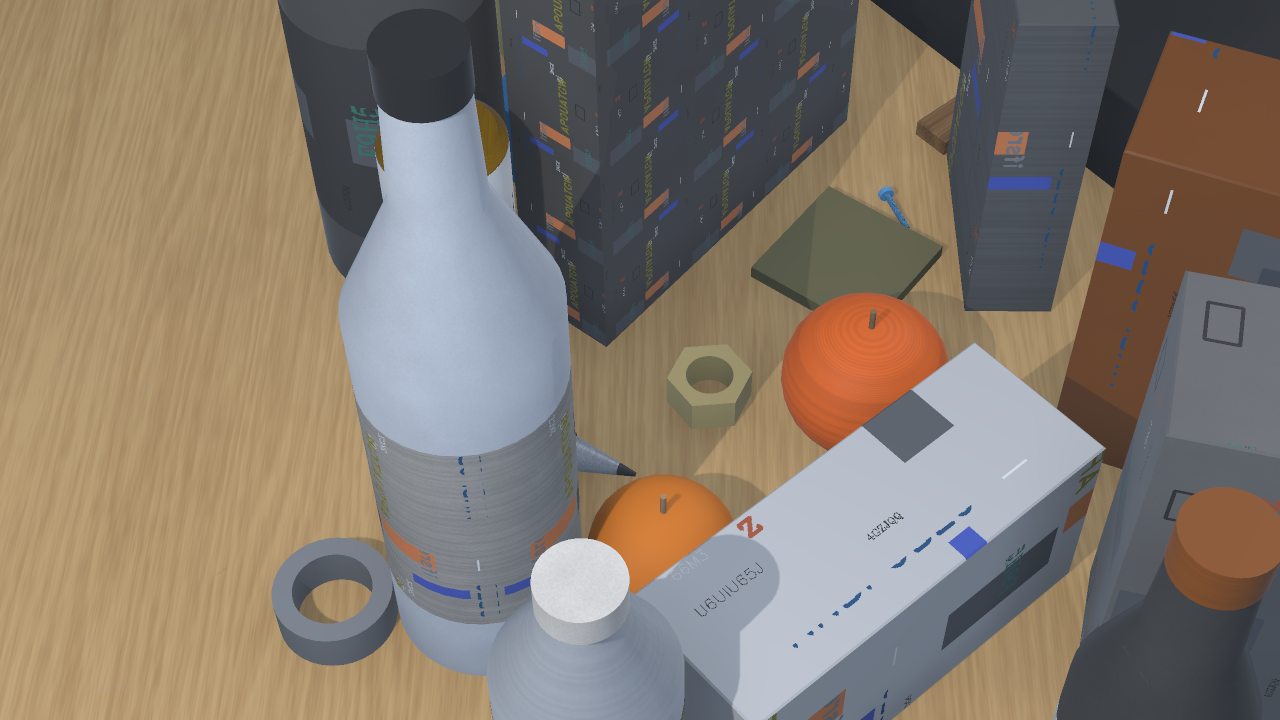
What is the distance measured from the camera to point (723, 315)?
89.3cm

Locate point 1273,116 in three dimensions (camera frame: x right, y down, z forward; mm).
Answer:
(229, -88, 714)

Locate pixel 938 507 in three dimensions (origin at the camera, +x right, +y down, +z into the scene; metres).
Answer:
(0.109, 0.054, 0.722)

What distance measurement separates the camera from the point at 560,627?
0.594m

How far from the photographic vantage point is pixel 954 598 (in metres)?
0.726

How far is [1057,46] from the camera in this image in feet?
2.511

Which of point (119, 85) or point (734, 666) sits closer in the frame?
point (734, 666)

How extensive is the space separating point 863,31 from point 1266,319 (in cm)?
40.5

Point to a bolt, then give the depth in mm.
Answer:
(887, 197), 931 mm

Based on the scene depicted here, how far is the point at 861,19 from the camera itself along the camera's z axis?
101.3 cm

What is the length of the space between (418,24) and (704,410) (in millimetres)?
310

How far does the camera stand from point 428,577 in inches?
28.76

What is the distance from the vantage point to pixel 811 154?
0.955 m

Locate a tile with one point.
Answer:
(844, 254)

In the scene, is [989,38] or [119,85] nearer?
[989,38]

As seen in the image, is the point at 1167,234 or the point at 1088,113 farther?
the point at 1088,113

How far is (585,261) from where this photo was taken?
0.846 meters

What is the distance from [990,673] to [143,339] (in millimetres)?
400

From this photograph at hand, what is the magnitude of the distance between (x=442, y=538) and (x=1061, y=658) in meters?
0.256
